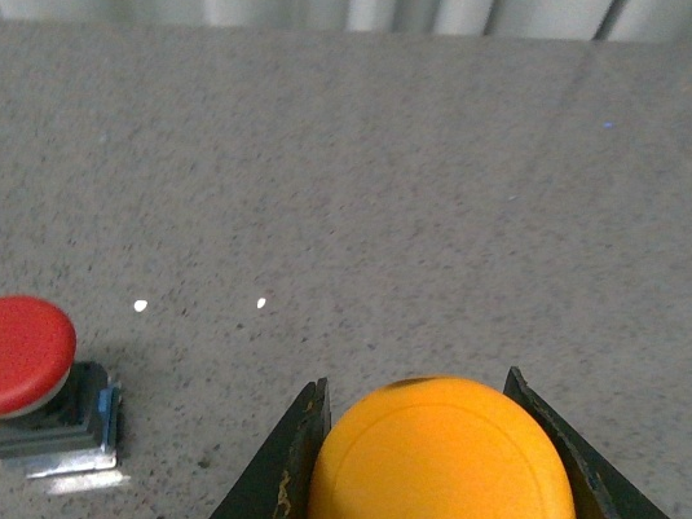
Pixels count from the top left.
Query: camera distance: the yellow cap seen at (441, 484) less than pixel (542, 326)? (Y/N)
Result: Y
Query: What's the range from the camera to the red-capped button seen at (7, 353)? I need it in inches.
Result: around 5.5 inches
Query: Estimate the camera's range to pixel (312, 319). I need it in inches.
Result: around 9.8 inches
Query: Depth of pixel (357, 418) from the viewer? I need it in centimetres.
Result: around 7.9 centimetres
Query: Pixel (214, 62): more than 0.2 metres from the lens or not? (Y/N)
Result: Y
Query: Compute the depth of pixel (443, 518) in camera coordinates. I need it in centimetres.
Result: around 6.8 centimetres
